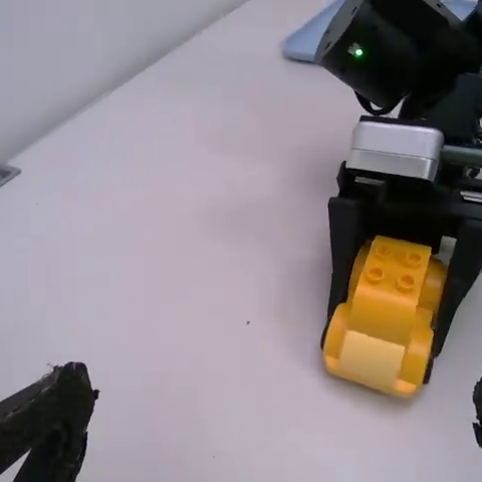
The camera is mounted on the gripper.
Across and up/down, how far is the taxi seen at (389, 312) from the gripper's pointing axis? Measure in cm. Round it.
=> Right 6 centimeters, down 5 centimeters
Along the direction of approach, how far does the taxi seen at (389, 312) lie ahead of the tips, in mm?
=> About 97 millimeters
